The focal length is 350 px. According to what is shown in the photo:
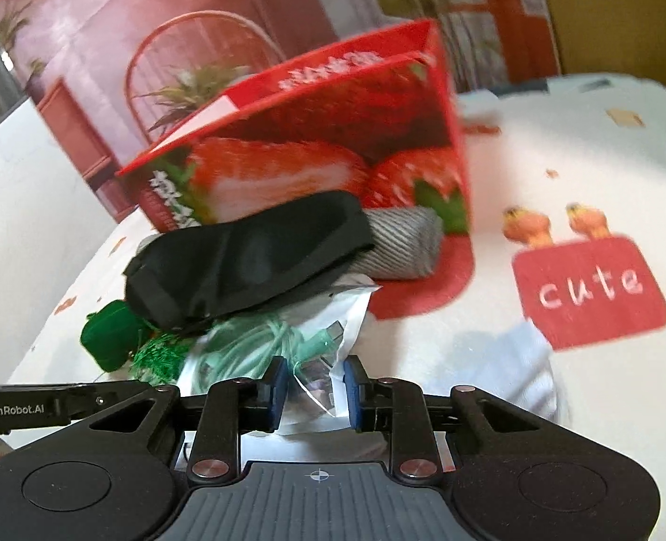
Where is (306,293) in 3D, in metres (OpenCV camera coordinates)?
(-0.015, 0.012, 0.193)

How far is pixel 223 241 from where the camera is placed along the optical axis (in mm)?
257

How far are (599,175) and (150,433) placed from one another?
1.084 feet

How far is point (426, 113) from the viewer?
0.183 meters

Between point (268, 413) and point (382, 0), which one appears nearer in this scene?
point (268, 413)

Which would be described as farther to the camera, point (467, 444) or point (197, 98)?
point (197, 98)

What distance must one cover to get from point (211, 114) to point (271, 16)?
0.944 ft

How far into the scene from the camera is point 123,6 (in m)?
0.498

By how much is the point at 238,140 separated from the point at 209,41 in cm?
52.7

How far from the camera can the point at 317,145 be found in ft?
0.724

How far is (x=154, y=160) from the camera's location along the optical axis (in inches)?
10.64

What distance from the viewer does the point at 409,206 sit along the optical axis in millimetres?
236

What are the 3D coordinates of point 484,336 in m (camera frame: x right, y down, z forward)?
(0.083, 0.035, 0.179)

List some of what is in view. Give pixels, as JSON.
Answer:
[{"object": "clear plastic bag", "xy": [346, 325]}, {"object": "pale blue cloth", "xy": [516, 368]}]

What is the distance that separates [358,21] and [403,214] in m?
0.505

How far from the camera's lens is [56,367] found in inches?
13.31

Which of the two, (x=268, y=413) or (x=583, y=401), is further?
(x=583, y=401)

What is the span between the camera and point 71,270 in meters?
1.036
